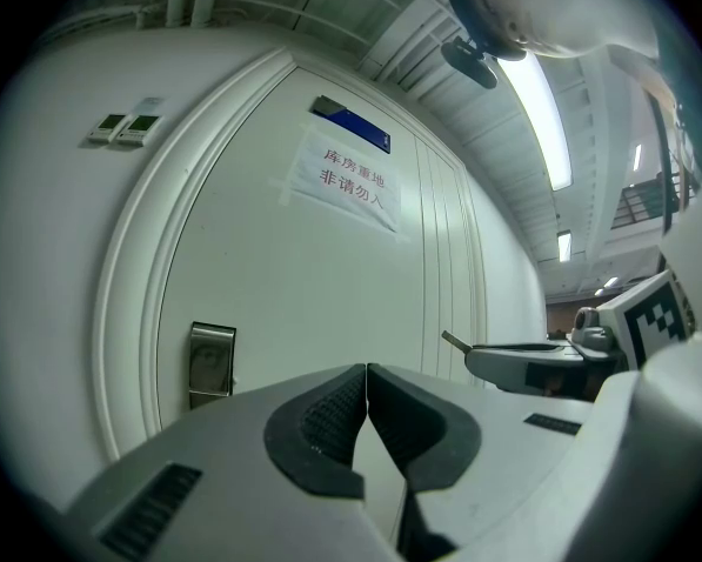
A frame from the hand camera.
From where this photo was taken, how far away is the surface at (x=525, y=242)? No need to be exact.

1851 millimetres.

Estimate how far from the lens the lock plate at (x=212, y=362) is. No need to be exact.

222 millimetres.

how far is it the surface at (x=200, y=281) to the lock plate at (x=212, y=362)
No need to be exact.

127 millimetres.

